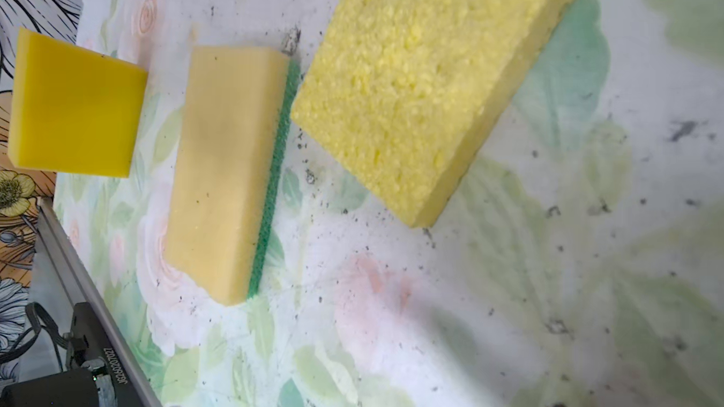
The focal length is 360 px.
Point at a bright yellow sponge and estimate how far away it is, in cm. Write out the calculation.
Position in the image: (75, 112)
Edges: (67, 172), (83, 48)
Span in pixels = √((83 - 67)² + (172 - 48)²) = 125 px
True span ≈ 8.4 cm
Distance = focal length × true span / span in pixels = 360 × 8.4 / 125 = 24.2 cm
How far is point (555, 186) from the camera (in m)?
0.106
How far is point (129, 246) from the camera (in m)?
0.297
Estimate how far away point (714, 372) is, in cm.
8.5
